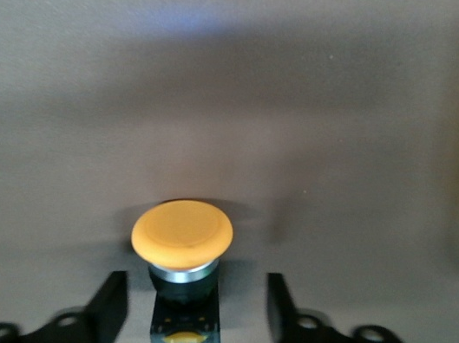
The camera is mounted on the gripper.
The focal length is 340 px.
How wide is the yellow button located at [180, 235] where the fingers would close on it in m?
Answer: 0.037 m.
